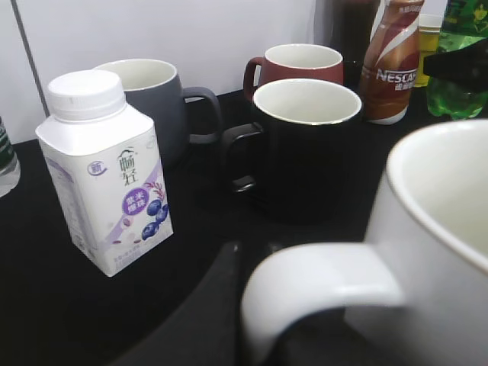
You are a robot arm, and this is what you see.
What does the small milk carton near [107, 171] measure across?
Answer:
6.7 cm
